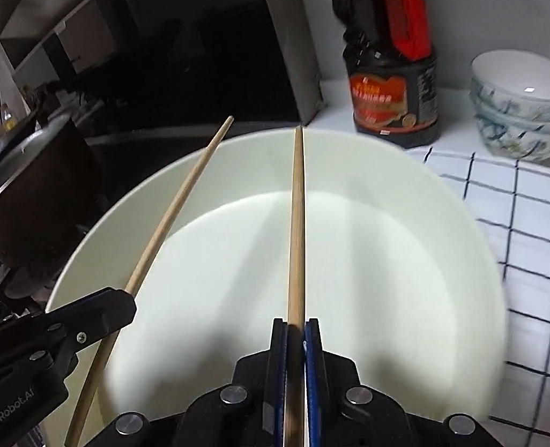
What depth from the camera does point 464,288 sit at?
15.9 cm

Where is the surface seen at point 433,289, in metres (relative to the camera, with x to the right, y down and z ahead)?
(0.100, 0.041, 0.188)

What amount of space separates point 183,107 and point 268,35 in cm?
21.2

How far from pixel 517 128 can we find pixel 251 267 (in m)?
0.265

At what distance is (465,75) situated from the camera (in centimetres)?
32.4

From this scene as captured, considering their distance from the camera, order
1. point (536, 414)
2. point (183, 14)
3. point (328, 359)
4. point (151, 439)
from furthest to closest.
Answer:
1. point (183, 14)
2. point (536, 414)
3. point (328, 359)
4. point (151, 439)

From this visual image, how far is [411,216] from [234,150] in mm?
153

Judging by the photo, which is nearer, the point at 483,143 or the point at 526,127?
the point at 526,127

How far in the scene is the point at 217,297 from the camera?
23.3 cm

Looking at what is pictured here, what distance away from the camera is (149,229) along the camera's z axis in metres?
0.282

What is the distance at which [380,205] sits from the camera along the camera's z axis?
0.240 m

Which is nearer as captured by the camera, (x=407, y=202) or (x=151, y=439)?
(x=151, y=439)

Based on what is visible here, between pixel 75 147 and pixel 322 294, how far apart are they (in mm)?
302

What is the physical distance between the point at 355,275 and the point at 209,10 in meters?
0.349

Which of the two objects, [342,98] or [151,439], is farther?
[342,98]

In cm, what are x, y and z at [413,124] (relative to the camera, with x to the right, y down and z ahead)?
(14.0, -10.6, 30.9)

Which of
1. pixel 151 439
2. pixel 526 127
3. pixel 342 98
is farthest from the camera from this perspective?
pixel 342 98

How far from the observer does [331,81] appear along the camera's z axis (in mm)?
429

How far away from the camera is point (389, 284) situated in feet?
0.662

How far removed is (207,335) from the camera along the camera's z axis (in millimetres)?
213

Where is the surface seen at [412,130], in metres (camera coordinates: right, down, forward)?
(0.142, -0.100, 0.315)

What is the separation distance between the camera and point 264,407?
7.2 centimetres

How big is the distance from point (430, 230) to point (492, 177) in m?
0.127
